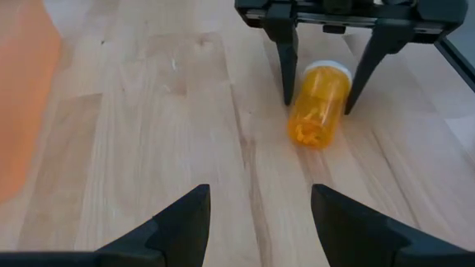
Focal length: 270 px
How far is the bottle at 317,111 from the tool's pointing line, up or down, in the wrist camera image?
1.2cm up
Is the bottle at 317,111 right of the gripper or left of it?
right
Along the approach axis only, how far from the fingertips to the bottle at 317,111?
11.6cm
